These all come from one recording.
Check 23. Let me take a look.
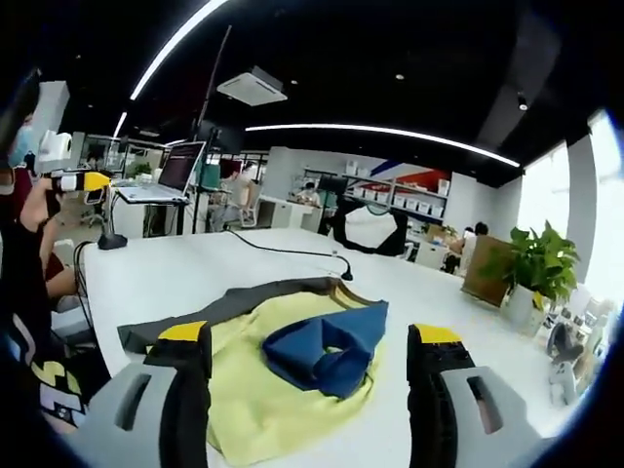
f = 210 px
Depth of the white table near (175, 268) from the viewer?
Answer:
40.1 cm
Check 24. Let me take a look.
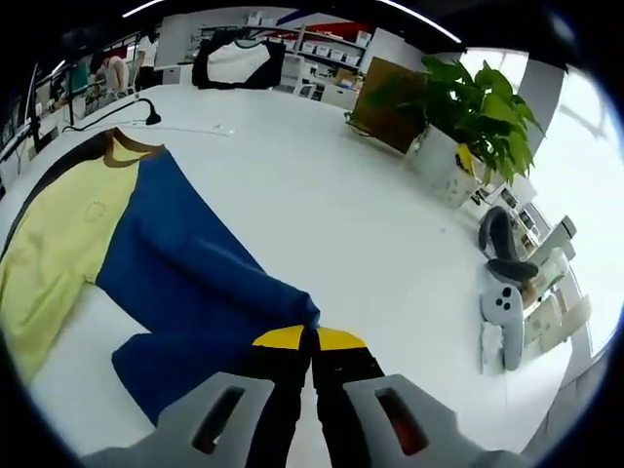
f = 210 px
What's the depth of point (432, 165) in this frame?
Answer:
39.5 cm
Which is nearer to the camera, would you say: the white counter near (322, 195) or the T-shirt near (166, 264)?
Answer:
the T-shirt
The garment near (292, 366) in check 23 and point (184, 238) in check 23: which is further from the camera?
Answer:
point (184, 238) in check 23
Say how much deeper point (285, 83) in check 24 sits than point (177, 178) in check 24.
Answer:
163.7 cm
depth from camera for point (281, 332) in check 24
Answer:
9.4 cm
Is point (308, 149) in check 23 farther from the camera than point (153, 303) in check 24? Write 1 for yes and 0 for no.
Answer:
1
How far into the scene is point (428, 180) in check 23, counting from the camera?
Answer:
450.0 cm
